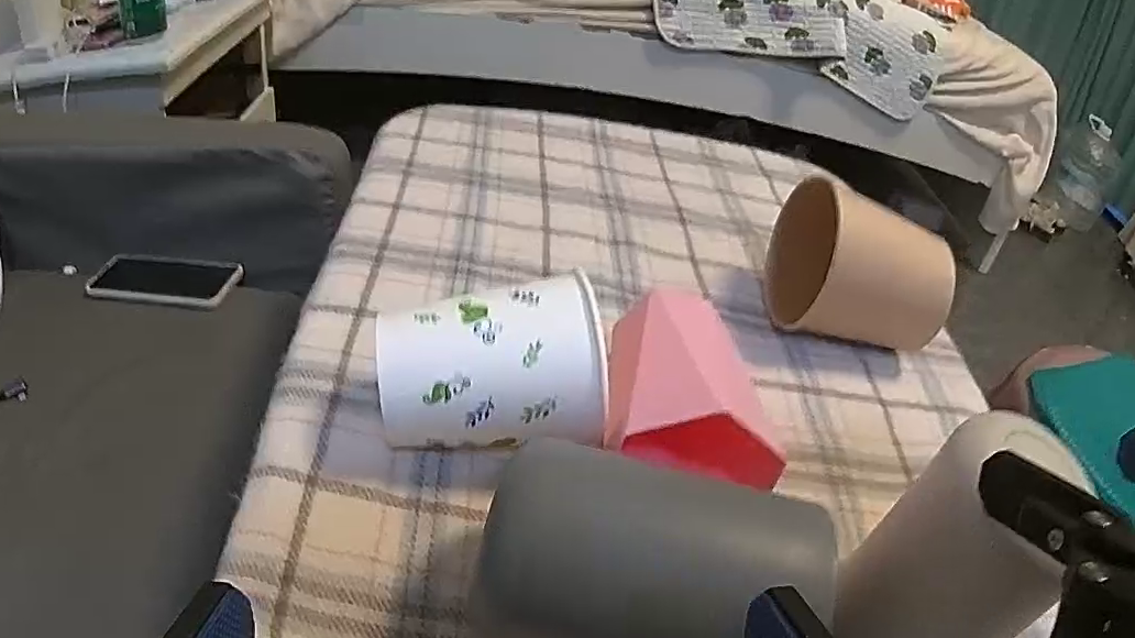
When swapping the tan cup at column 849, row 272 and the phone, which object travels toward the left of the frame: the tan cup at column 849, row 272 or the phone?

The tan cup.

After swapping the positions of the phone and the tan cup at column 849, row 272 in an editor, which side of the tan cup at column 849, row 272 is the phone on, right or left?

Right.

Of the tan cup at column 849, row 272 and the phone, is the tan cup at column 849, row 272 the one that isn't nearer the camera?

No.

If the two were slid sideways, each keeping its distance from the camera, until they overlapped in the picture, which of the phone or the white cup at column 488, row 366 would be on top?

The white cup.

